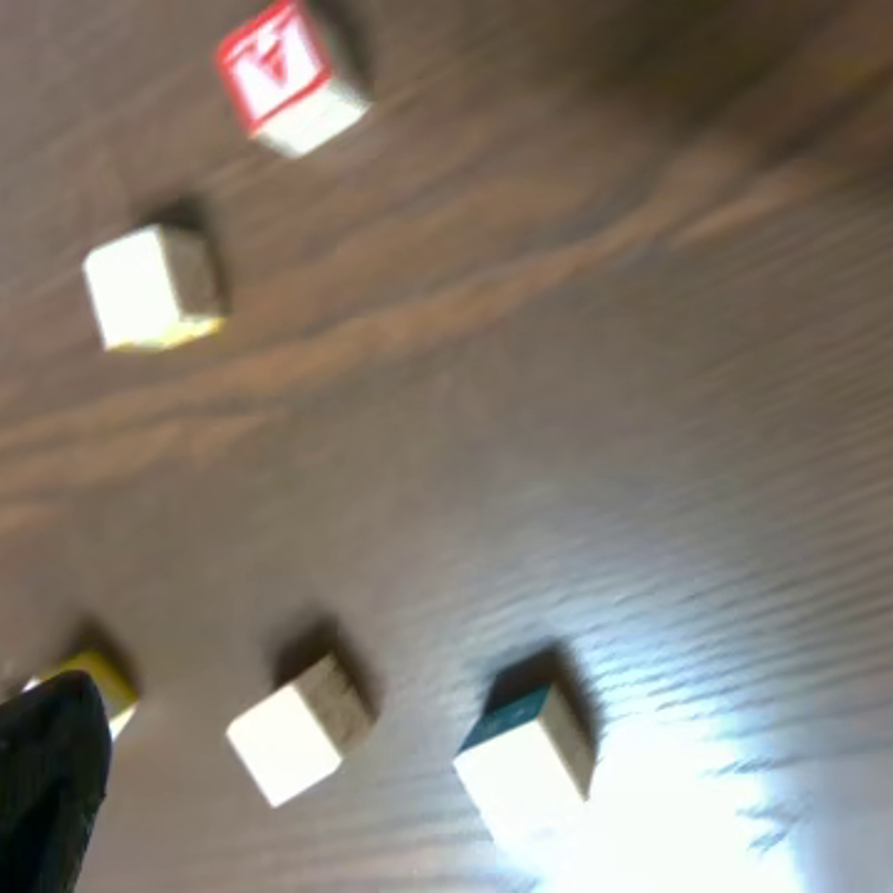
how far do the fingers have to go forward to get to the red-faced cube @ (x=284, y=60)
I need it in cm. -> 19.2
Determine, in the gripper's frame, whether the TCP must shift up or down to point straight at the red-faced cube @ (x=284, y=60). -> up
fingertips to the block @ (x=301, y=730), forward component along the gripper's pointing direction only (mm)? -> 124
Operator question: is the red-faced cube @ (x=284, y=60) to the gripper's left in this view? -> yep
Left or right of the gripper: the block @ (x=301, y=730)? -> left
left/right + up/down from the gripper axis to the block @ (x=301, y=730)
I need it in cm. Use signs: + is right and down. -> (-6.1, 12.0)
